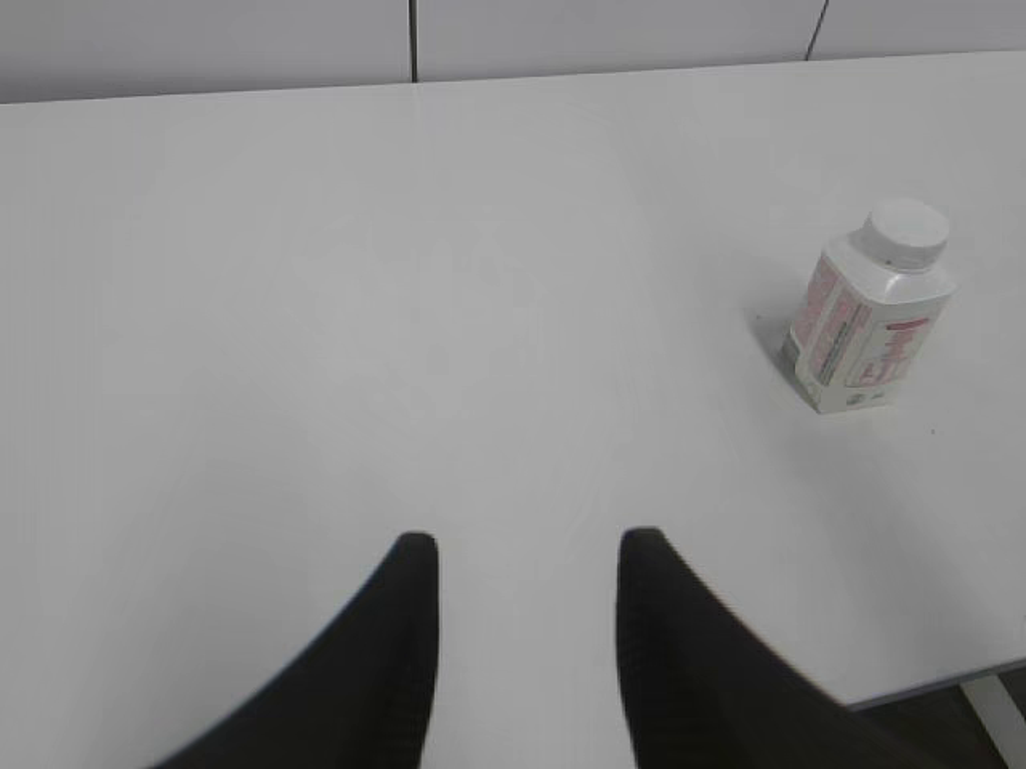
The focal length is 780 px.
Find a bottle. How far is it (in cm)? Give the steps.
Pixel: (866, 329)
Edges: (811, 404), (926, 205)
Size in pixels = √((926 − 811)² + (404 − 205)²) = 230 px
Real size ≈ 10.5 cm
Distance from the camera = focal length × real size ÷ size in pixels = 780 × 10.5 ÷ 230 = 35.6 cm
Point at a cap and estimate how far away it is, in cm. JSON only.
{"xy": [906, 233], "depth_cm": 34.4}
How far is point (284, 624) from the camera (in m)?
0.306
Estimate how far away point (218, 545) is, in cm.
32.9
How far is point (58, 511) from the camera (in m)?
0.337
